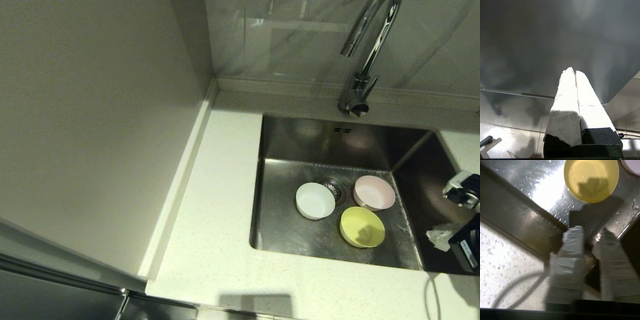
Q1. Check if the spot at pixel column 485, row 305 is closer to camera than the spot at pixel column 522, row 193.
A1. yep

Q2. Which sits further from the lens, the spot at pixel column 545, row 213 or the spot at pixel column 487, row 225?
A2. the spot at pixel column 545, row 213

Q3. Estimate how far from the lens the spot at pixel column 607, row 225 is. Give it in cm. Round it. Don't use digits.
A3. thirty-seven centimetres

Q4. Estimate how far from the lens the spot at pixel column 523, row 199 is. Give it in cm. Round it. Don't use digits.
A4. thirty-six centimetres

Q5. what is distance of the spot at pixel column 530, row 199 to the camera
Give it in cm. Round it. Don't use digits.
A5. thirty-six centimetres

